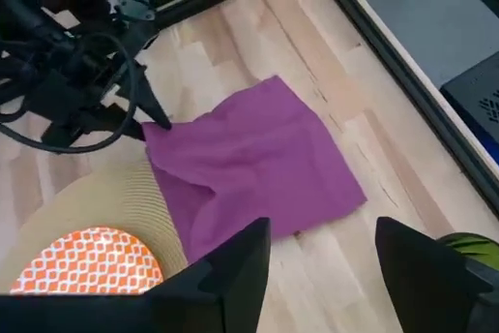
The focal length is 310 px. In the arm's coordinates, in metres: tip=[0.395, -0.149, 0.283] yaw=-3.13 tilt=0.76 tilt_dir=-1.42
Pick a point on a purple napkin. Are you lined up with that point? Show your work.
Purple napkin: at (249, 164)
Where the gripper would land if lowered vertically: (333, 280)
Gap right in the picture ≈ -0.108 m
Gap up in the picture ≈ 0.154 m
Picture right, in the arm's axes = (cos(yaw), sin(yaw)) = (cos(-3.13), sin(-3.13)) = (-1.000, -0.012)
Picture up, in the arm's axes = (-sin(yaw), cos(yaw)) = (0.012, -1.000)
Move = gap right · picture right + gap up · picture up = -0.108 · (-1.000, -0.012) + 0.154 · (0.012, -1.000) = (0.110, -0.153) m
New position = tip + move = (0.395, -0.149) + (0.110, -0.153) = (0.505, -0.302) m
Distance to move = √(0.110² + (-0.153)²) = 0.188 m
Lined up (within 0.02 m)? 0.188 ≥ 0.02, so no
